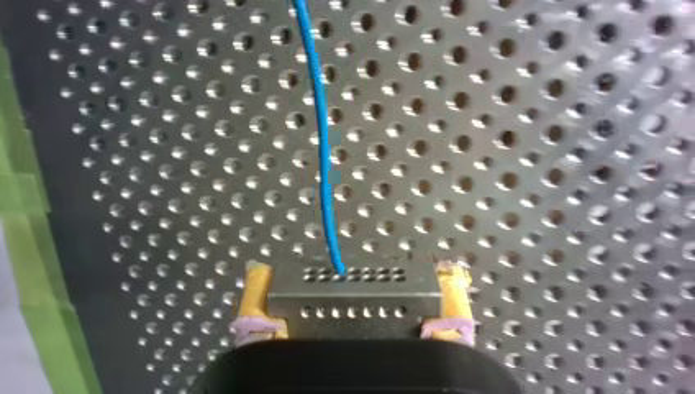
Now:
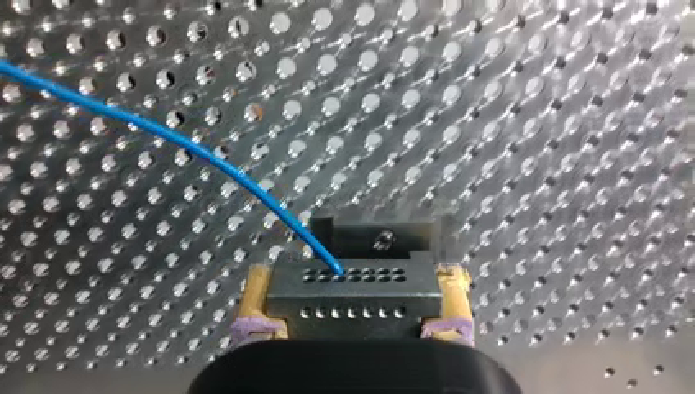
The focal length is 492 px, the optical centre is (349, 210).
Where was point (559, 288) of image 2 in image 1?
out of view
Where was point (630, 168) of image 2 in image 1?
out of view
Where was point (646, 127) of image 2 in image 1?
out of view
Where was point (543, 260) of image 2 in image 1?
out of view
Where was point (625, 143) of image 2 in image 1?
out of view
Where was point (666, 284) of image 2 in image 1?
out of view
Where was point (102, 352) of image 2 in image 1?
out of view
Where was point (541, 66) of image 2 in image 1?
out of view
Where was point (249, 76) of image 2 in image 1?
out of view
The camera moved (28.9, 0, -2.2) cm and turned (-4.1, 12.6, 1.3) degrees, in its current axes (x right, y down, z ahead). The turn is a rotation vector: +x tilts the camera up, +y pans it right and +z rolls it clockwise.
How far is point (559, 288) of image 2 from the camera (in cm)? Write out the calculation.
Same point in image 1: out of view, so can't triangulate
Depth by eye: about 28.7 cm
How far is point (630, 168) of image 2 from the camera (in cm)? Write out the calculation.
Same point in image 1: out of view, so can't triangulate
Depth by eye: about 25.8 cm
